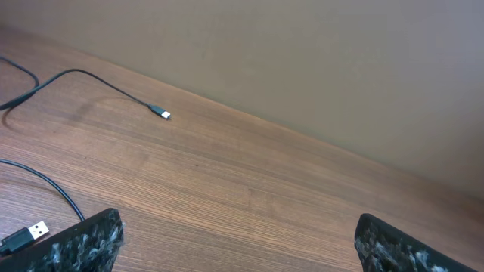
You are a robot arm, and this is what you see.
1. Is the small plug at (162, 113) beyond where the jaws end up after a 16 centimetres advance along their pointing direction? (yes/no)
yes
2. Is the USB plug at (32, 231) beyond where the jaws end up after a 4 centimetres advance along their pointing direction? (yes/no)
yes
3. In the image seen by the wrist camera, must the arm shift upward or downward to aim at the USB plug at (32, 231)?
down
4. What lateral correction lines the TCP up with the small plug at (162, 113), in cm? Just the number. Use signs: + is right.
-15.4
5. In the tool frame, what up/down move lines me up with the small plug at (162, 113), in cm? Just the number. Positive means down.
9.6
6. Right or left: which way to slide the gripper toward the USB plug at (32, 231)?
left
